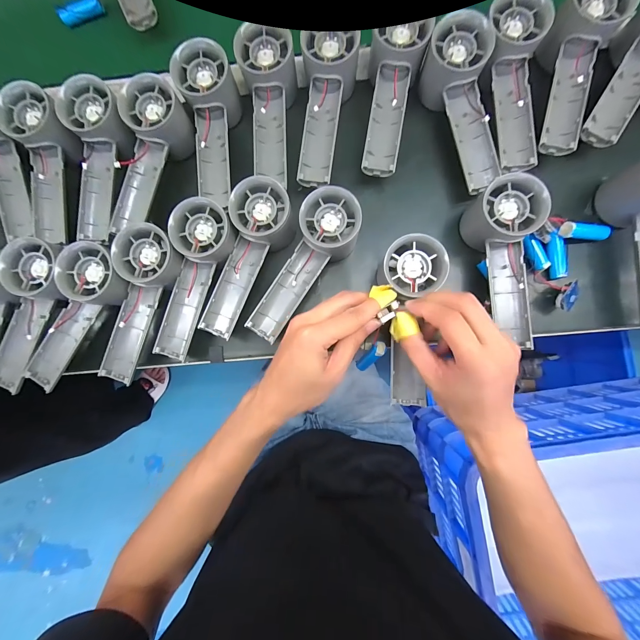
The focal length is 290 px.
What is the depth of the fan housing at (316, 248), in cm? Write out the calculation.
Edge pixels: (344, 188), (271, 344)
True size: about 17.9 cm
Size in the image = sqrt((344 - 271)^2 + (344 - 188)^2) = 172 px
Distance = focal length * true size / size in the image = 290 * 17.9 / 172 = 30.2 cm
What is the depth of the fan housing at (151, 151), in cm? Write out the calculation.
Edge pixels: (154, 73), (145, 221)
True size: about 15.3 cm
Size in the image = sqrt((154 - 145)^2 + (221 - 73)^2) = 148 px
Distance = focal length * true size / size in the image = 290 * 15.3 / 148 = 30.0 cm
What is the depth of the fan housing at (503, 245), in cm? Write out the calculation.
Edge pixels: (528, 173), (506, 333)
True size: about 15.5 cm
Size in the image = sqrt((528 - 506)^2 + (333 - 173)^2) = 162 px
Distance = focal length * true size / size in the image = 290 * 15.5 / 162 = 27.7 cm
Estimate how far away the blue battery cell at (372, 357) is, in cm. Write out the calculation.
Edge pixels: (384, 343), (358, 369)
True size: about 4.0 cm
Size in the image = sqrt((384 - 358)^2 + (369 - 343)^2) = 37 px
Distance = focal length * true size / size in the image = 290 * 4.0 / 37 = 31.4 cm
